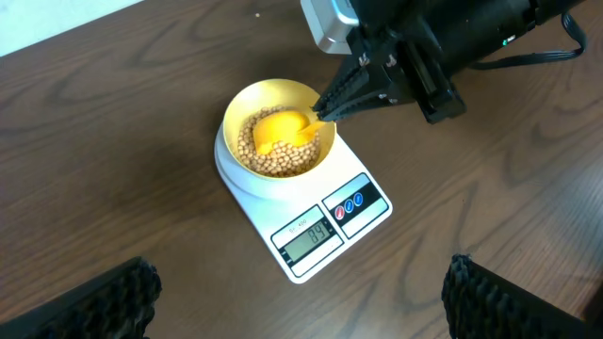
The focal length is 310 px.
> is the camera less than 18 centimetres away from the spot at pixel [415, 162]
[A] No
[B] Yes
A
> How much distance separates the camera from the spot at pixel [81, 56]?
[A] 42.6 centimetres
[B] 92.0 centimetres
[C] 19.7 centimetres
A
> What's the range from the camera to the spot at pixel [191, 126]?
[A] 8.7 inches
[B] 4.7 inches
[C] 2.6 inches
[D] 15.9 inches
D
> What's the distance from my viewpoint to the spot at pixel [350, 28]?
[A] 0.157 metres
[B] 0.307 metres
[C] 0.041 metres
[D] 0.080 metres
A
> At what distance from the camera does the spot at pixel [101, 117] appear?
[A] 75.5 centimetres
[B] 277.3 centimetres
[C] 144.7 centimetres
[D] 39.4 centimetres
D
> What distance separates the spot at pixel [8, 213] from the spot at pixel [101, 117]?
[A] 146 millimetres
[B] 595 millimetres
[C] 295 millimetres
A
